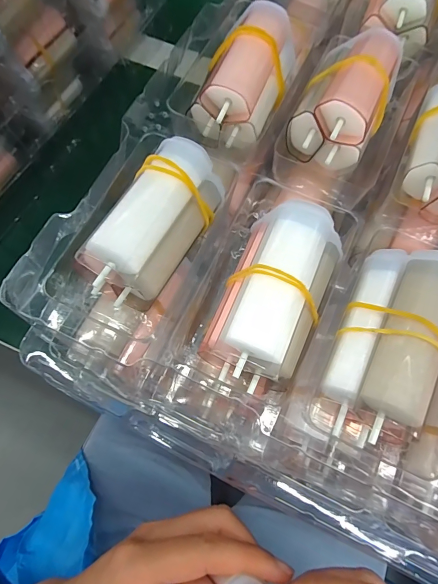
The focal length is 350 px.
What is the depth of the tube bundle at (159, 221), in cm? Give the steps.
Endpoints: (202, 147), (94, 294)
Physical span: about 7.2 cm
Apparent span = sqrt((202 - 94)^2 + (294 - 147)^2) = 182 px
Distance from the camera = focal length * physical span / apparent span = 350 * 7.2 / 182 = 13.8 cm
